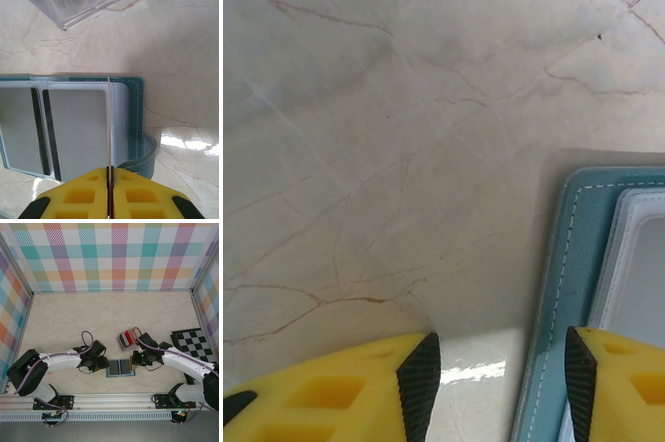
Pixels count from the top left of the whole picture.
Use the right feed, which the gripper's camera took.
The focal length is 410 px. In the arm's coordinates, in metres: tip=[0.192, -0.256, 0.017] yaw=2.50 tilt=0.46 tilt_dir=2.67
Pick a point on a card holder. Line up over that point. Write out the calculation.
Card holder: at (569, 245)
Spot straight below the gripper: (490, 336)
Offset right in the image ≈ 0.016 m
Offset up in the image ≈ 0.023 m
Image right, in the arm's axes = (cos(yaw), sin(yaw)) = (cos(2.50), sin(2.50)) = (-0.801, 0.598)
Image up, in the arm's axes = (-sin(yaw), cos(yaw)) = (-0.598, -0.801)
Move = offset right × image right + offset up × image up = 0.016 × (-0.801, 0.598) + 0.023 × (-0.598, -0.801) = (-0.027, -0.009) m
Goal = tip + move = (0.192, -0.256) + (-0.027, -0.009) = (0.165, -0.265) m
Distance to move = √((-0.027)² + (-0.009)²) = 0.028 m
Lined up before the move (within 0.02 m)? 0.028 ≥ 0.02, so no
